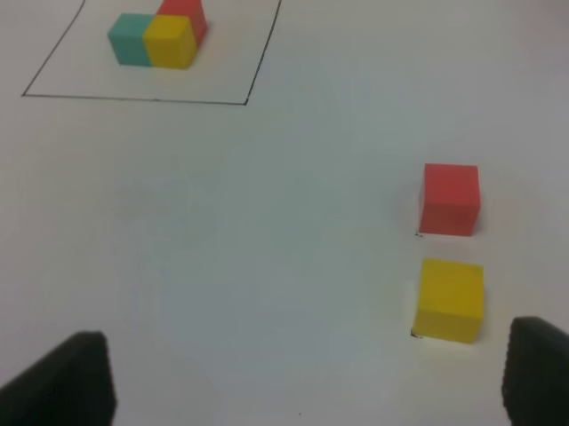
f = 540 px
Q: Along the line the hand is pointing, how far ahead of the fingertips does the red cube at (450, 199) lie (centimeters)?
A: The approach depth from the fingertips to the red cube at (450, 199) is about 27.5 centimeters.
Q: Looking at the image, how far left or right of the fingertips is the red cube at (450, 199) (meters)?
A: Compared with the fingertips, the red cube at (450, 199) sits off to the side by 0.128 meters right.
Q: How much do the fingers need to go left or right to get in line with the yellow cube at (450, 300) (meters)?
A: The TCP must translate sideways to align with the yellow cube at (450, 300), by 0.110 meters right.
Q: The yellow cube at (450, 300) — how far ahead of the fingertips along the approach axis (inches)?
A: The forward distance from the fingertips along the gripper's axis to the yellow cube at (450, 300) is 7.9 inches.
